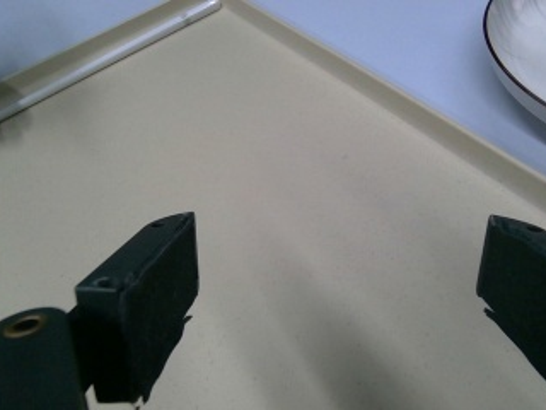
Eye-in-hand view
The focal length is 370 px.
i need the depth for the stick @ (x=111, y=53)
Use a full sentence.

Measured from the camera, the stick @ (x=111, y=53) is 294 mm away.

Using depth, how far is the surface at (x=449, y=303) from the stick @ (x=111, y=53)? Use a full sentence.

The straight-line distance between the surface at (x=449, y=303) and the stick @ (x=111, y=53) is 291 mm.

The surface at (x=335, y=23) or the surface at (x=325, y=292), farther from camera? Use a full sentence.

Comparing the surface at (x=325, y=292) and the surface at (x=335, y=23), the more distant object is the surface at (x=335, y=23).

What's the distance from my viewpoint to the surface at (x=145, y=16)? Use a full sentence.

The camera is separated from the surface at (x=145, y=16) by 301 mm.

